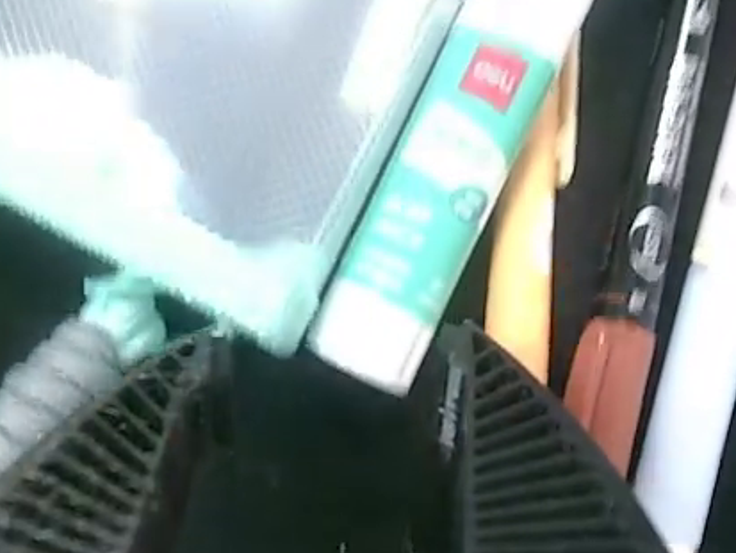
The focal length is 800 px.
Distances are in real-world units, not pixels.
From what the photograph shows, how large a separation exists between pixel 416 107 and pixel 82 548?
88 mm

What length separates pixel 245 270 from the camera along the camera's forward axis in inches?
5.18

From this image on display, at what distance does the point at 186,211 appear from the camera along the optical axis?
5.65 inches

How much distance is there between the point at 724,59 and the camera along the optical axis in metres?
0.161

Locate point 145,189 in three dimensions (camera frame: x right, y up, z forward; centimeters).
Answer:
(-4.1, 1.6, 14.4)

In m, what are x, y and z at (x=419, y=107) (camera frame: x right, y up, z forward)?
(0.009, 0.029, 0.137)

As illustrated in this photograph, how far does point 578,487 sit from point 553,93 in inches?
2.94

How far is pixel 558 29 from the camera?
0.447ft

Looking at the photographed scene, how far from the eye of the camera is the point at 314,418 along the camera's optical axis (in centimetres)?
14.5

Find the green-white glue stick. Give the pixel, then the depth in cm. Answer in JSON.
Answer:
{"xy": [446, 195], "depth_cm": 13.0}

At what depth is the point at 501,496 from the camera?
3.80 inches

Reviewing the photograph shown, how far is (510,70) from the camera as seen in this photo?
133 millimetres

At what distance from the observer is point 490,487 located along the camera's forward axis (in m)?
0.098

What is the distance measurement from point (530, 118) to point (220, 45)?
2.35 inches

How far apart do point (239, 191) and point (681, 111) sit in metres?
0.082

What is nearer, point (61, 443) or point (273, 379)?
point (61, 443)

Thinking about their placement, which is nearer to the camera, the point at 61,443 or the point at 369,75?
the point at 61,443
